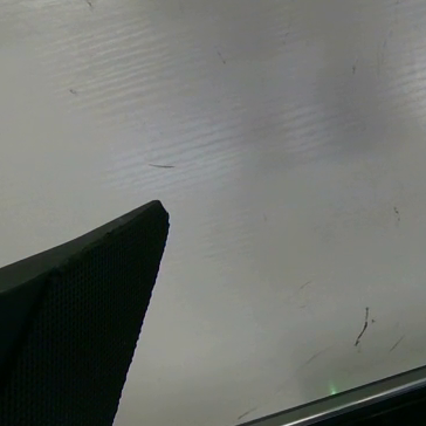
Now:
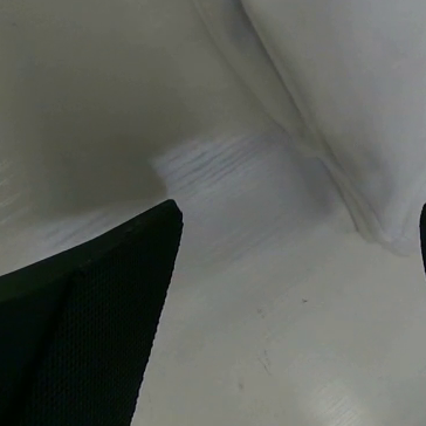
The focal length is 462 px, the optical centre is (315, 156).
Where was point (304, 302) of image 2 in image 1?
out of view
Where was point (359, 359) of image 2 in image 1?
out of view
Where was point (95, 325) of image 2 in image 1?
on the gripper
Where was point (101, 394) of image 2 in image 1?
on the gripper
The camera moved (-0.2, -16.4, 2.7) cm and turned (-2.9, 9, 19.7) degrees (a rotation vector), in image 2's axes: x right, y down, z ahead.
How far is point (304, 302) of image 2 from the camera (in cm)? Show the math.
Same point in image 1: out of view, so can't triangulate
Estimated depth: about 21.0 cm
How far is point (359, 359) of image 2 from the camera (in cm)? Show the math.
Same point in image 1: out of view, so can't triangulate
Estimated depth: about 25.0 cm
